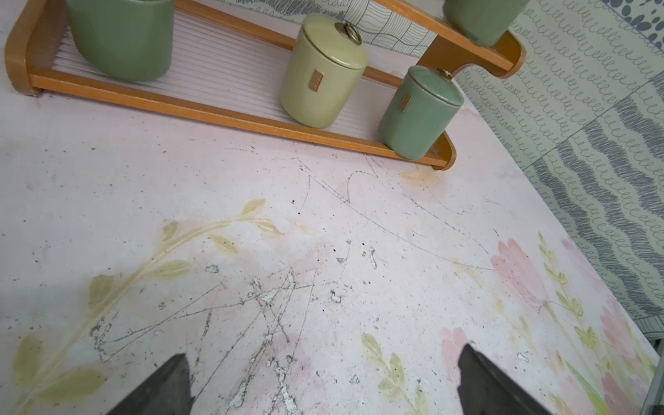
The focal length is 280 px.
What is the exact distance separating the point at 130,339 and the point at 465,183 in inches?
19.22

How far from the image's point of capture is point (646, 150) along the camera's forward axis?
539 mm

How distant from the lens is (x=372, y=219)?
1.100 feet

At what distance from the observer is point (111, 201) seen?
21.2cm

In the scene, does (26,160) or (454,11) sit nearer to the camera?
(26,160)

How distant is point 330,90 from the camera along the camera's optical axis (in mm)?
304

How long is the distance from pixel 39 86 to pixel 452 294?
0.43m

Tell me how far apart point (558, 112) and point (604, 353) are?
467 mm

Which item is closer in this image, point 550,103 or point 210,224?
point 210,224

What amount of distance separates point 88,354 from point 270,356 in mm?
112

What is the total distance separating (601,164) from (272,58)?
0.68 metres

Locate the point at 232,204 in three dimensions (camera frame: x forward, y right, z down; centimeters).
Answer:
(26.0, -9.3, -0.3)

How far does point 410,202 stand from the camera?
38.6cm

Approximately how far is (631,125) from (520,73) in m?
0.24

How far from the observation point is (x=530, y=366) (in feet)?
1.09

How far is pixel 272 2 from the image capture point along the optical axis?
19.09 inches

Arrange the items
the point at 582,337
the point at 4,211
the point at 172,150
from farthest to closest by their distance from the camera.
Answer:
the point at 582,337 > the point at 172,150 > the point at 4,211

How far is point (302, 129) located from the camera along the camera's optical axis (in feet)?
1.06

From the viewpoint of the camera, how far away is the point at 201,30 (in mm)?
345

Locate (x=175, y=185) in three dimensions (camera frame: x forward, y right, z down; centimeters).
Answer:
(24.3, -13.8, -1.8)

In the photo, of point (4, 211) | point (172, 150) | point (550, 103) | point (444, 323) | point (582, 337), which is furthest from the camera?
point (550, 103)

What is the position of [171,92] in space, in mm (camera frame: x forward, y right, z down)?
(277, -160, -107)
